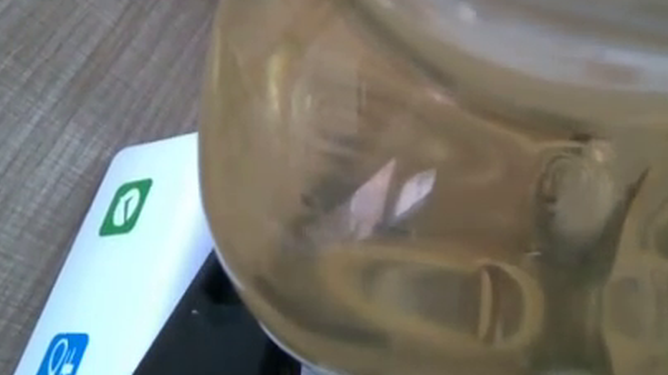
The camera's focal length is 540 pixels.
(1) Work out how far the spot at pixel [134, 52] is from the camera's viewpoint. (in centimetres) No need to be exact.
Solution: about 22 centimetres
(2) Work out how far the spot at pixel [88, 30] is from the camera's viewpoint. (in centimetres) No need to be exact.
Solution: about 20 centimetres
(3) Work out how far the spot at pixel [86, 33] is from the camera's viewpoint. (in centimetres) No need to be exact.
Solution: about 20 centimetres
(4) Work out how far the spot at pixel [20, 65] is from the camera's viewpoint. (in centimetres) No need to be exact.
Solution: about 18 centimetres
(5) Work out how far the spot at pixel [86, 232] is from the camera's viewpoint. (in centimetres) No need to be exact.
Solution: about 18 centimetres
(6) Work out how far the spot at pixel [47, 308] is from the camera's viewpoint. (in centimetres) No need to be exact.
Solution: about 17 centimetres
